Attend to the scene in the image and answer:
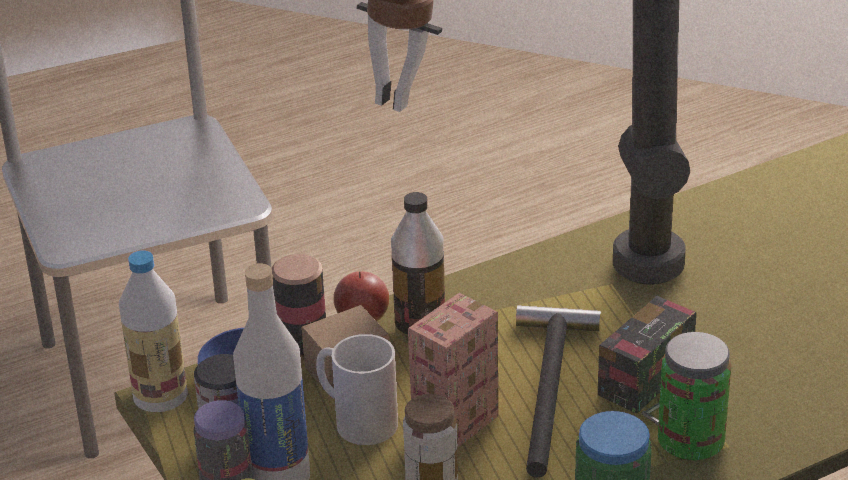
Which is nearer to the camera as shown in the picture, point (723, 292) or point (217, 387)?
point (217, 387)

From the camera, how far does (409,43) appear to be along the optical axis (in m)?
2.201

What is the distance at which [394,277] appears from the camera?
231.8 centimetres

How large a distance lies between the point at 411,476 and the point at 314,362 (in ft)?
0.837

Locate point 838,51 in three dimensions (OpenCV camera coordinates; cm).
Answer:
(102.1, -46.4, 442.0)

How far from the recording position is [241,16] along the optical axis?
4.989 meters

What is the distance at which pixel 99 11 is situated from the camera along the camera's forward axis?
134.78 inches

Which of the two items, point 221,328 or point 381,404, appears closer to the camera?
point 381,404

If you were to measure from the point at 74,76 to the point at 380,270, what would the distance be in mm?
1233

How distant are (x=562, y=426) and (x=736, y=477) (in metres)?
0.223

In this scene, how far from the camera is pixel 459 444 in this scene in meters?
2.186

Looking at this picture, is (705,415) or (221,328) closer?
(705,415)

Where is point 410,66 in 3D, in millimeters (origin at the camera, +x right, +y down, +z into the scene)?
(-17, -214, 2217)

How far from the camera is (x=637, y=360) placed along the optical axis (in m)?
2.187

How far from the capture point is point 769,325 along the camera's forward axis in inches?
93.32

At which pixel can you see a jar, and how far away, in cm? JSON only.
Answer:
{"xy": [430, 439], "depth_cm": 205.1}

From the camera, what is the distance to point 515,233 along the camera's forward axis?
4.071 m

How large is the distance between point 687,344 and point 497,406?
0.847ft
